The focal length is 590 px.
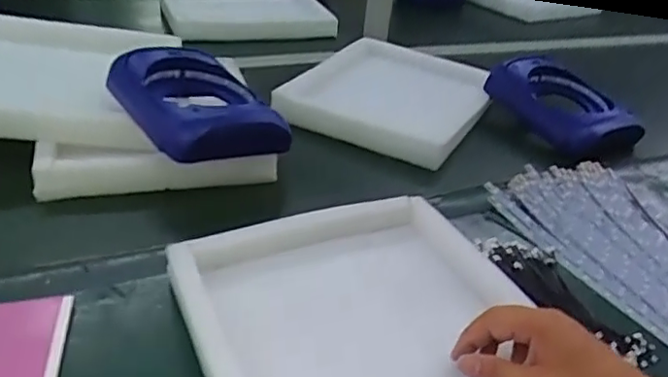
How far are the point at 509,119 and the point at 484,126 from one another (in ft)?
0.21

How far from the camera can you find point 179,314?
1.827 ft

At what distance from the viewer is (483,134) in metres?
1.01

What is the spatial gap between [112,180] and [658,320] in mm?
629

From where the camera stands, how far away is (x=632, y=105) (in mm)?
1013

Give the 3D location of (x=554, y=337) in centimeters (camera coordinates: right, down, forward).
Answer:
(16.4, 11.0, 43.5)

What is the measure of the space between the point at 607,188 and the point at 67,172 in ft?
2.31

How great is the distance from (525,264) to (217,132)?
37.9 centimetres

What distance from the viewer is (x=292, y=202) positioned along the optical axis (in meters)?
0.81

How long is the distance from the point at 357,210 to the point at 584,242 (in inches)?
11.08

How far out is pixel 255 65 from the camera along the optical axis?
4.200 ft

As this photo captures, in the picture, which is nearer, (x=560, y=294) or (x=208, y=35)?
(x=560, y=294)

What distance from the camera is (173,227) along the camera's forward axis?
2.462ft

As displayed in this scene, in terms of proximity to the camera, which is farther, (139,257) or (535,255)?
(535,255)

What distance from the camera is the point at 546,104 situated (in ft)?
3.52

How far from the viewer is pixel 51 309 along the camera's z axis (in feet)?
1.80

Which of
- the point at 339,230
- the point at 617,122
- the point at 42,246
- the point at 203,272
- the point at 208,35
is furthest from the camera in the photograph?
the point at 208,35

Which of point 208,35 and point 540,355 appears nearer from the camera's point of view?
point 540,355

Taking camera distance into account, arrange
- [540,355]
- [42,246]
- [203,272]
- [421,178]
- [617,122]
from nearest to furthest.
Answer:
[540,355]
[203,272]
[42,246]
[421,178]
[617,122]

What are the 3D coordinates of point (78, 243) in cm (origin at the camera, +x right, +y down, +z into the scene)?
(-31.9, 6.8, 73.2)

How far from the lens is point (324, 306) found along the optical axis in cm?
59.5

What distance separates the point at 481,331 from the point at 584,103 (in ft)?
2.48

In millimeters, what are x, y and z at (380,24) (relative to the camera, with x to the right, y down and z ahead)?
(103, -366, 1313)
